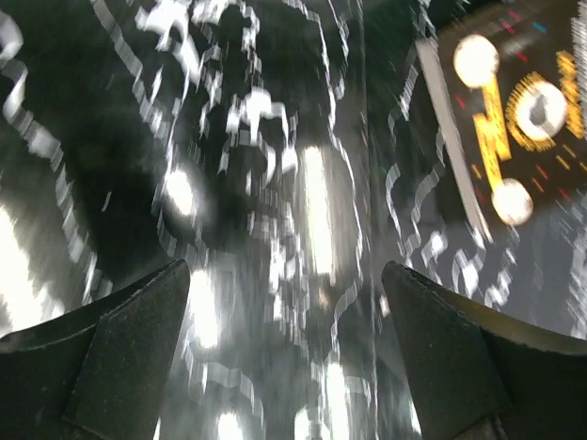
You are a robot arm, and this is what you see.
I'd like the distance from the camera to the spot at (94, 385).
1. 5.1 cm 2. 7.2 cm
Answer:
2. 7.2 cm
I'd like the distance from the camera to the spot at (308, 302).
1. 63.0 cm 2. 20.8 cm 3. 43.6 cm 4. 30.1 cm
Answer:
2. 20.8 cm
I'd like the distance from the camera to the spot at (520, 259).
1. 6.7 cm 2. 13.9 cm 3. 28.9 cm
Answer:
3. 28.9 cm
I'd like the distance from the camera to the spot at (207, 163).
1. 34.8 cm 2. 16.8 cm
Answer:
2. 16.8 cm
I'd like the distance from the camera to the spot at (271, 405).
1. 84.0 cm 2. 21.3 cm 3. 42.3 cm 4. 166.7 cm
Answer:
2. 21.3 cm
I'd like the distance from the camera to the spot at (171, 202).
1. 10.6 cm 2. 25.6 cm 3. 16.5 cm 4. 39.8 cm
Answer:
3. 16.5 cm
